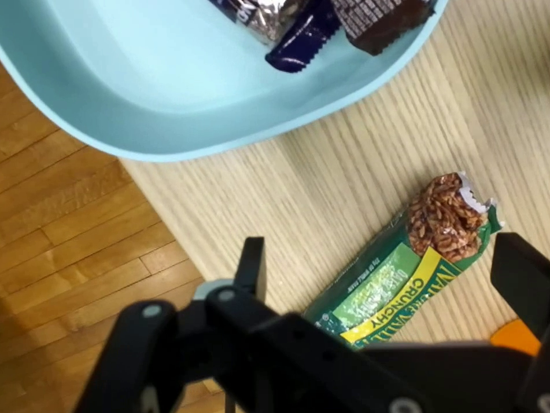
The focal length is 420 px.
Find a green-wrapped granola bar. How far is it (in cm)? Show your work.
Location: (403, 272)
Edge pixels: (376, 235), (435, 294)
Size in the image = sqrt((435 - 376)^2 + (294 - 235)^2) = 83 px
Physical size ≈ 4.1 cm
Distance = focal length * physical size / size in the image = 420 * 4.1 / 83 = 20.7 cm
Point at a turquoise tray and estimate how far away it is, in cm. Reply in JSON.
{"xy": [157, 128], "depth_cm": 20.3}
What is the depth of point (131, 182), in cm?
108.5
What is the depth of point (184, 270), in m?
1.176
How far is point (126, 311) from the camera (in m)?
0.108
